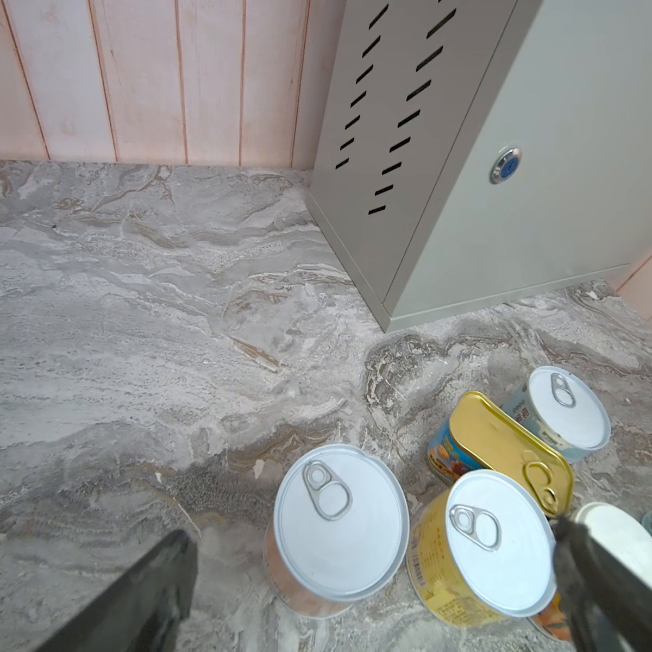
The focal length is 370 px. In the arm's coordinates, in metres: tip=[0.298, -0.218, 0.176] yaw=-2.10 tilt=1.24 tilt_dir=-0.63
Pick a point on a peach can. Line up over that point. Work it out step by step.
Peach can: at (341, 520)
Spot straight below the gripper: (286, 636)
Gap right in the image ~ 0.015 m
Gap up in the image ~ 0.041 m
Image right, in the arm's axes = (cos(yaw), sin(yaw)) = (cos(-2.10), sin(-2.10)) = (-0.505, -0.863)
Image up, in the arm's axes = (-sin(yaw), cos(yaw)) = (0.863, -0.505)
Move = gap right * image right + gap up * image up = 0.015 * (-0.505, -0.863) + 0.041 * (0.863, -0.505) = (0.028, -0.034) m
Target = tip + move = (0.298, -0.218) + (0.028, -0.034) = (0.326, -0.252) m
Distance to move = sqrt(0.028**2 + (-0.034)**2) = 0.044 m
Lined up to begin with (within 0.02 m)? 0.044 >= 0.02, so no
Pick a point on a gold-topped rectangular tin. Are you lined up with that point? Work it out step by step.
Gold-topped rectangular tin: at (509, 446)
Spot straight below the gripper: (286, 636)
Gap right in the image ~ 0.148 m
Gap up in the image ~ 0.106 m
Image right, in the arm's axes = (cos(yaw), sin(yaw)) = (cos(-2.10), sin(-2.10)) = (-0.505, -0.863)
Image up, in the arm's axes = (-sin(yaw), cos(yaw)) = (0.863, -0.505)
Move = gap right * image right + gap up * image up = 0.148 * (-0.505, -0.863) + 0.106 * (0.863, -0.505) = (0.017, -0.181) m
Target = tip + move = (0.298, -0.218) + (0.017, -0.181) = (0.315, -0.399) m
Distance to move = sqrt(0.017**2 + (-0.181)**2) = 0.182 m
Lined up (within 0.02 m)? 0.182 >= 0.02, so no
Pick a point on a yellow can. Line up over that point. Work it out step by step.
Yellow can: at (482, 541)
Spot straight below the gripper: (286, 636)
Gap right in the image ~ 0.102 m
Gap up in the image ~ 0.038 m
Image right, in the arm's axes = (cos(yaw), sin(yaw)) = (cos(-2.10), sin(-2.10)) = (-0.505, -0.863)
Image up, in the arm's axes = (-sin(yaw), cos(yaw)) = (0.863, -0.505)
Move = gap right * image right + gap up * image up = 0.102 * (-0.505, -0.863) + 0.038 * (0.863, -0.505) = (-0.019, -0.107) m
Target = tip + move = (0.298, -0.218) + (-0.019, -0.107) = (0.279, -0.325) m
Distance to move = sqrt((-0.019)**2 + (-0.107)**2) = 0.109 m
Lined up to begin with (within 0.02 m)? 0.109 >= 0.02, so no
